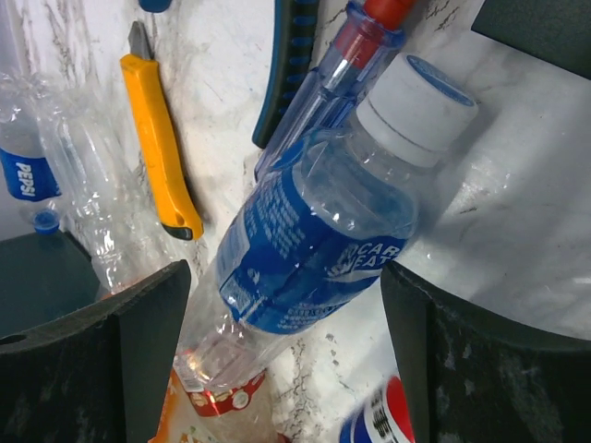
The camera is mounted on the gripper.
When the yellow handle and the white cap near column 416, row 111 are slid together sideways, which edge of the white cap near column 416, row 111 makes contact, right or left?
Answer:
left
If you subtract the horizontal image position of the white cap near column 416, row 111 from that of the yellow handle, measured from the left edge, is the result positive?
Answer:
no
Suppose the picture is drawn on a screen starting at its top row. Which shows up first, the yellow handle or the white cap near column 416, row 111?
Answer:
the white cap
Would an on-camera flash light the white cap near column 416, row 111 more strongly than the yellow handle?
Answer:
yes
